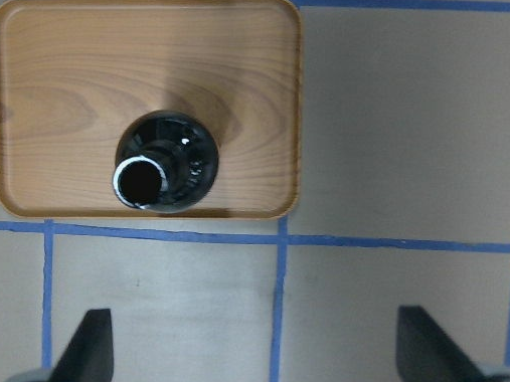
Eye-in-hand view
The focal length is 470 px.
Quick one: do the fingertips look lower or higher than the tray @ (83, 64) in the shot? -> Lower.
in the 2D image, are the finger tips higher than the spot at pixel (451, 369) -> Yes.
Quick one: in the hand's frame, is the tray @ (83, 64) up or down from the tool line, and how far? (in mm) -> 112 millimetres up.
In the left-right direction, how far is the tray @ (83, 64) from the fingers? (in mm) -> 145 millimetres to the left.
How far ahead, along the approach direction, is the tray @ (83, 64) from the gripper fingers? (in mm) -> Around 325 millimetres.
